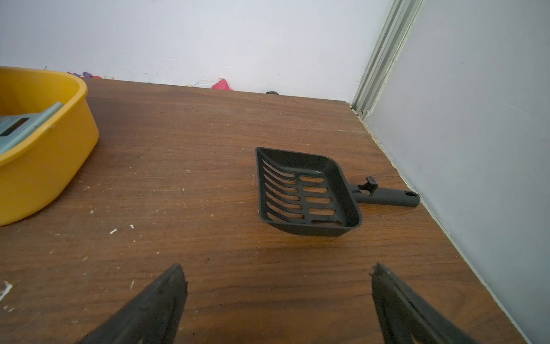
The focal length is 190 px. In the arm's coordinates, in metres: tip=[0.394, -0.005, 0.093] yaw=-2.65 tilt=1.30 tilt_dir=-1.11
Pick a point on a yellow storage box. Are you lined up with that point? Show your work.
Yellow storage box: pixel (62, 134)
Where the gripper would land, going straight down: (260, 321)
Error right in the picture ≈ -0.201 m
Error up in the picture ≈ 0.114 m
Picture right, in the arm's axes = (cos(yaw), sin(yaw)) = (cos(-2.65), sin(-2.65)) = (-0.882, -0.472)
Picture up, in the arm's axes = (-sin(yaw), cos(yaw)) = (0.472, -0.882)
Move = error right × picture right + error up × picture up = -0.201 × (-0.882, -0.472) + 0.114 × (0.472, -0.882) = (0.231, -0.006) m
New position = tip + move = (0.394, -0.005) + (0.231, -0.006) = (0.625, -0.011) m
Length of the move = √(0.231² + (-0.006)²) = 0.231 m
Lined up (within 0.02 m)? 0.231 ≥ 0.02, so no
